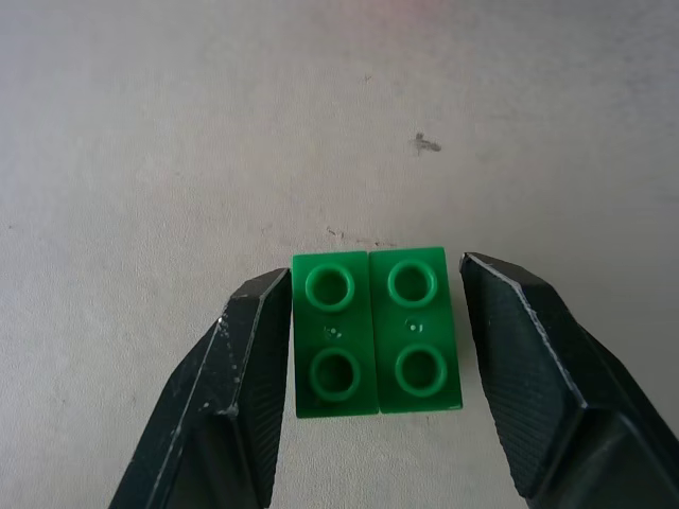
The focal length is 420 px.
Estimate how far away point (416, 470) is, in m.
0.095
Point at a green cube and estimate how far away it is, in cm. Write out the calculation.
Pixel: (416, 352)
Opposite edges: (408, 249), (421, 411)
Apparent size = √((421 - 408)² + (411 - 249)²) = 163 px
Physical size ≈ 3.3 cm
Depth = focal length × physical size / apparent size = 420 × 3.3 / 163 = 8.5 cm
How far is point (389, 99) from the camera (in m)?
0.127
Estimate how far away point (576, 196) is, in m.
0.117
